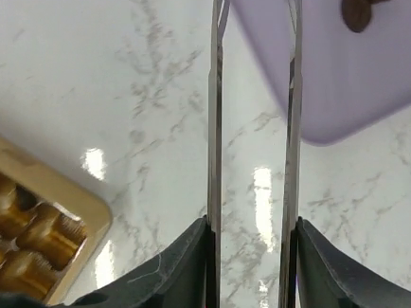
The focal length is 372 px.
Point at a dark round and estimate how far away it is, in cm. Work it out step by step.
Position in the image: (357, 11)
Endpoints: (341, 11), (371, 11)
Size in the image = 371 - 341 = 30 px
Physical size: about 2.6 cm
Distance = focal length * physical size / size in the image = 372 * 2.6 / 30 = 32.2 cm
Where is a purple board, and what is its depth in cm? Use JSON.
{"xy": [409, 53], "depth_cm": 34.0}
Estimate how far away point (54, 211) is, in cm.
30.8
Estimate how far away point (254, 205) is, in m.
0.346
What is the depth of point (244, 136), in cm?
33.8
